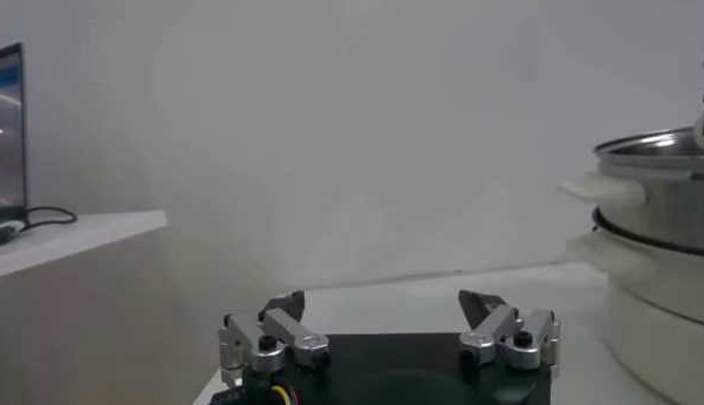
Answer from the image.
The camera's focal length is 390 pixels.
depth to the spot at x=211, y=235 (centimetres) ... 72.4
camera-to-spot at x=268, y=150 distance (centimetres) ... 67.9
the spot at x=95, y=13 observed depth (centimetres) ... 67.3
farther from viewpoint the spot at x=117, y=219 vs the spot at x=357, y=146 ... spot at x=357, y=146
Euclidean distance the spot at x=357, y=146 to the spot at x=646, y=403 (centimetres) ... 49.5
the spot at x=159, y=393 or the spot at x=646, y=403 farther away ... spot at x=159, y=393
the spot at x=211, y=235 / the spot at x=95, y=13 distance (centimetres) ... 42.9
